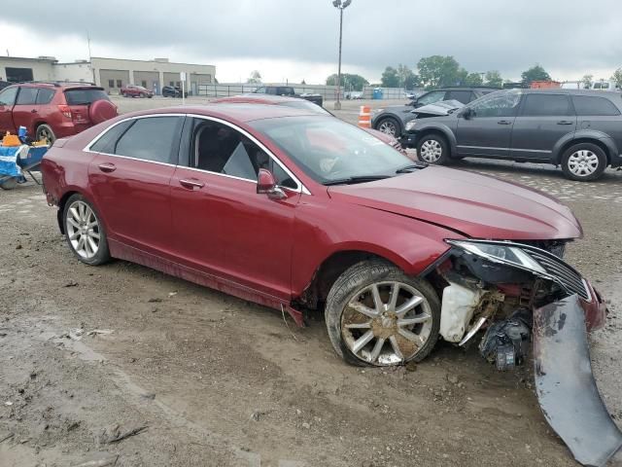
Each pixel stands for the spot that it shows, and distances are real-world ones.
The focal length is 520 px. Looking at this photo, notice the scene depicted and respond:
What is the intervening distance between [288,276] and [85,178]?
2.50m

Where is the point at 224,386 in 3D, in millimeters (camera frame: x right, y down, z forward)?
(-535, 953, 3246)

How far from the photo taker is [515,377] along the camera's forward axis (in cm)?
339

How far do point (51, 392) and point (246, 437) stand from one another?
129 cm

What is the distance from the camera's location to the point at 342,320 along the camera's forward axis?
11.3 feet

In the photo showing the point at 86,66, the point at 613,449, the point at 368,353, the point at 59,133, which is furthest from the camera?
the point at 86,66

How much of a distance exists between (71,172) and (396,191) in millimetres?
3327

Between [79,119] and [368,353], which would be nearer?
[368,353]

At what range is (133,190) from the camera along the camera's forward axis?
14.9 feet

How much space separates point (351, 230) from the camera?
3.33m

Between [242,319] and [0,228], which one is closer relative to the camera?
[242,319]

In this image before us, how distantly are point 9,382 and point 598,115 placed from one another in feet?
33.6

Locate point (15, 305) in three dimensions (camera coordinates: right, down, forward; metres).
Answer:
(-2.48, 0.61, 4.38)

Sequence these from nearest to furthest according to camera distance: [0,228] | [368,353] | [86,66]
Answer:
1. [368,353]
2. [0,228]
3. [86,66]

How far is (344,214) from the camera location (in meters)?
3.39

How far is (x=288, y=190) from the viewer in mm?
3631

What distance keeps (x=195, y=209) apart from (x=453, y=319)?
212 cm

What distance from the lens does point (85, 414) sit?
2943 mm

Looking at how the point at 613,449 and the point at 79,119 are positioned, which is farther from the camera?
the point at 79,119

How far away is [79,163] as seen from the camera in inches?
199

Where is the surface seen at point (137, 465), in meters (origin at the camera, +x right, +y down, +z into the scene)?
(-0.85, 1.14, 2.56)

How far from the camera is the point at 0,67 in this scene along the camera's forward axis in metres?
61.8

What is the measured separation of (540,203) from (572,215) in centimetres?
29
